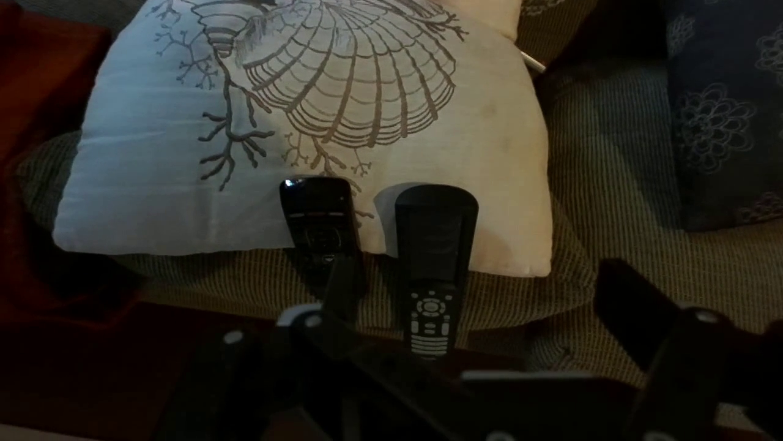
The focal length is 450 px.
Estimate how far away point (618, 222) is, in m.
0.498
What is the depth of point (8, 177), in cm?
42.2
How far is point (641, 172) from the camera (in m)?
0.533
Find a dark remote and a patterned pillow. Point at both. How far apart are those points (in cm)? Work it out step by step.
Dark remote: at (436, 209), depth ≈ 32.9 cm
Patterned pillow: at (371, 92), depth ≈ 36.9 cm
Difference across the image ≈ 10.9 cm
Depth difference = 36.9 − 32.9 = 4.0 cm
Total distance = √(difference across the image² + depth difference²) = √(10.9² + 4.0²) = 11.6 cm
